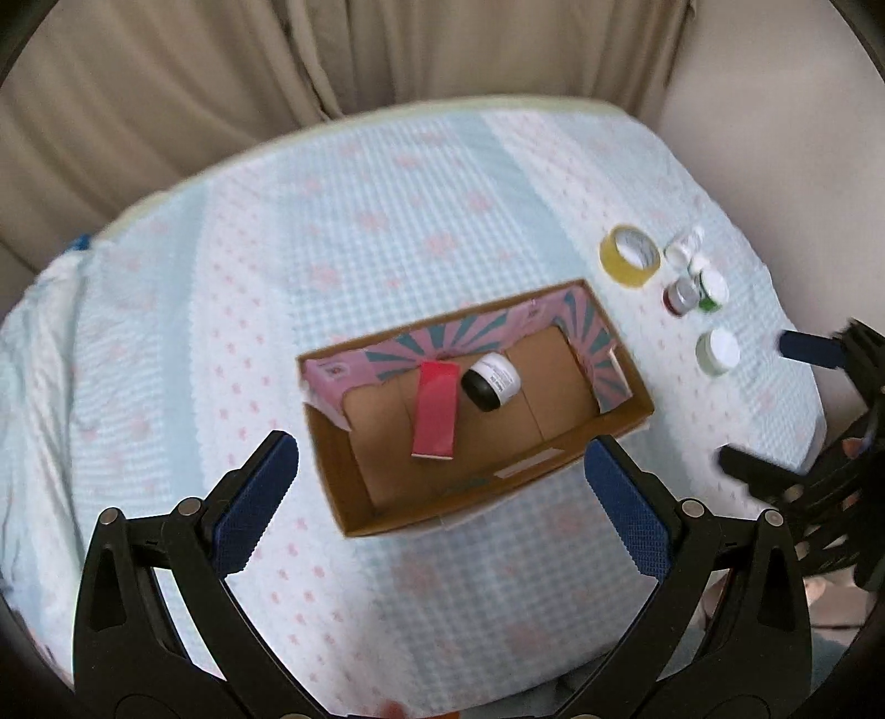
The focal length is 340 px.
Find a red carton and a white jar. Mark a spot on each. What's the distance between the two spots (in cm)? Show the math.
Red carton: pixel (436, 411), depth ≈ 32.9 cm
White jar: pixel (491, 382), depth ≈ 33.0 cm
Difference in the image plane ≈ 6.1 cm
Depth difference = 33.0 - 32.9 = 0.1 cm
Straight-line distance = sqrt(difference in the image plane^2 + depth difference^2) = sqrt(6.1^2 + 0.1^2) = 6.1 cm
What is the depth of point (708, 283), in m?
0.408
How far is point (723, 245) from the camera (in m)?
0.496
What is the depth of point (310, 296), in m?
0.412
